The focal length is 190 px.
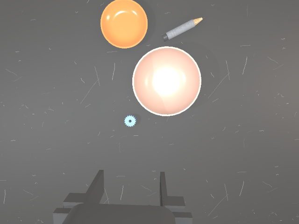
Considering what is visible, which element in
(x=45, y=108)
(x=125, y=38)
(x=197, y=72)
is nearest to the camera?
(x=197, y=72)

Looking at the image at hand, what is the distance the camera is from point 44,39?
43.3cm

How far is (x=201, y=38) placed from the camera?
1.408ft

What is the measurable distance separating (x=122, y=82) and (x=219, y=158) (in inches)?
11.68

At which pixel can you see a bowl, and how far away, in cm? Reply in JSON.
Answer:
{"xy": [166, 81], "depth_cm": 43.9}

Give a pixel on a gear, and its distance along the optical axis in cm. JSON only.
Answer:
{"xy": [128, 121], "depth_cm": 44.4}

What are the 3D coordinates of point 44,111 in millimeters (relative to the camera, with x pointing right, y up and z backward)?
(-249, 1, -457)

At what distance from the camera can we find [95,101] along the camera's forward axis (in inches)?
17.78

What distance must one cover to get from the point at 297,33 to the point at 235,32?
134 millimetres

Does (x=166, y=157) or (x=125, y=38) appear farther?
(x=166, y=157)

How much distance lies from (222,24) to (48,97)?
0.428m

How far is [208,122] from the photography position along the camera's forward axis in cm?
45.5

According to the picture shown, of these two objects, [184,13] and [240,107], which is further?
[240,107]

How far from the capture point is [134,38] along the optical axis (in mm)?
425

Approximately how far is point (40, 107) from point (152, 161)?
29.6 centimetres

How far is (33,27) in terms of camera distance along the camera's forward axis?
1.412 ft

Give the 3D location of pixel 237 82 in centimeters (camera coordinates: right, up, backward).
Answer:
(20.2, 6.7, -44.2)

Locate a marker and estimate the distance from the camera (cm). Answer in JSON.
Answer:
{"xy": [180, 29], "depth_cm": 41.2}

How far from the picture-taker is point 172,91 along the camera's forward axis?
0.442 meters

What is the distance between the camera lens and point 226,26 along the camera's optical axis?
0.425 meters
